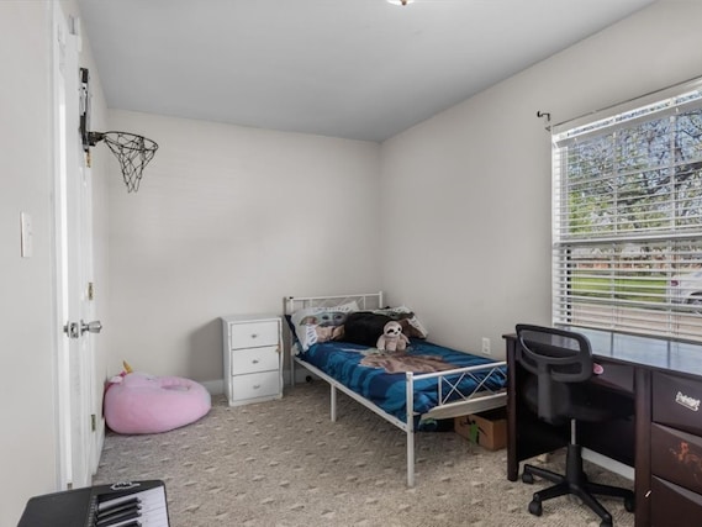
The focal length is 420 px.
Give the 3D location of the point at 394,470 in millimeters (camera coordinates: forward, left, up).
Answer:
(2408, -246, -1193)

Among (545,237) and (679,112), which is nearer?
(679,112)

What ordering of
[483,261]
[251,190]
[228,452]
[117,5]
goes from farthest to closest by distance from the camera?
[251,190], [483,261], [228,452], [117,5]

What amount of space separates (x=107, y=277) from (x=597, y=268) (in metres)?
3.49

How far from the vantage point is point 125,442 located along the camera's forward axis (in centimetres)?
278

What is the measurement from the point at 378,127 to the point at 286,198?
1123mm

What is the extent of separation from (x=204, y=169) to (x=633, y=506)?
3.77m

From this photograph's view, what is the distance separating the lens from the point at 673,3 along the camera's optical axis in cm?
211

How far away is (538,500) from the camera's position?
2.02 metres

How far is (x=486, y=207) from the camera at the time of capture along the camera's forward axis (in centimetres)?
319

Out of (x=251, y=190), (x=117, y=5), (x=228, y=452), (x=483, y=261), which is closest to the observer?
(x=117, y=5)

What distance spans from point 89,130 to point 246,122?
6.20ft

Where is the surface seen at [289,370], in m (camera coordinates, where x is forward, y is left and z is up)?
(4.12, 0.62, -1.07)

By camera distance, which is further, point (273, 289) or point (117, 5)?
point (273, 289)

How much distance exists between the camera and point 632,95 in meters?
2.31

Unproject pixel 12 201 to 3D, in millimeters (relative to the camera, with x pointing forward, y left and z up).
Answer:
(932, 781, 142)

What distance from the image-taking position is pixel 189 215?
3.70 meters

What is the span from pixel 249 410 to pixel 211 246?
149 centimetres

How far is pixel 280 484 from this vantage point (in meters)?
2.27

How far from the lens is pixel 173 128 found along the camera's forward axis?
3.61 m

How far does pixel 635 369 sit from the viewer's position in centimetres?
177

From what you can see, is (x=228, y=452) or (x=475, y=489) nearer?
(x=475, y=489)

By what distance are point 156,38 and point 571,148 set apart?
2589 millimetres
